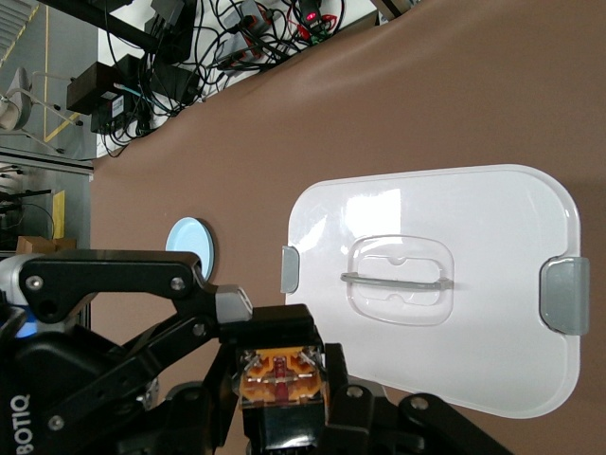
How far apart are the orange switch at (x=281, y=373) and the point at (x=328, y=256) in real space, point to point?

33.5 centimeters.

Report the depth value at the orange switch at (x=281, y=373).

13.3 centimeters.

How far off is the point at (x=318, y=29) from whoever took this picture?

68.2 centimeters.

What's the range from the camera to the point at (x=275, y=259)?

72.6 centimeters.

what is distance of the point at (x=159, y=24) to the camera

98.7 centimeters.

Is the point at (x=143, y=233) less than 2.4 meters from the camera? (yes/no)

Yes.

